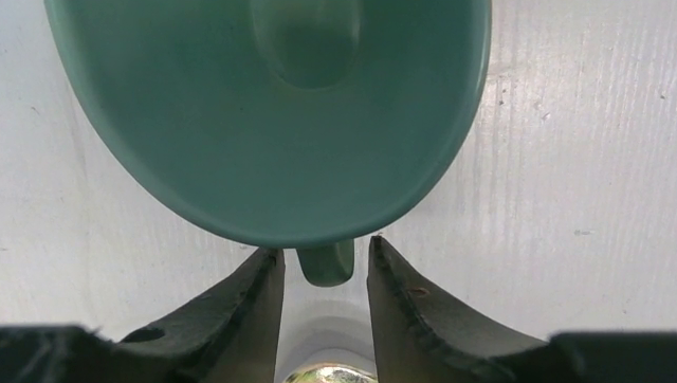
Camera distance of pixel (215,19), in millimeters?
127 mm
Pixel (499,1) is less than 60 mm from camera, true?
nope
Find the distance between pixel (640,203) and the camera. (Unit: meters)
0.161 m
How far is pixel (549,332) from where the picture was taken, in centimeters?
18.4 cm
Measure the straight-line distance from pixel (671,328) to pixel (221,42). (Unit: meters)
0.195 m
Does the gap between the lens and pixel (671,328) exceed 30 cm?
nope
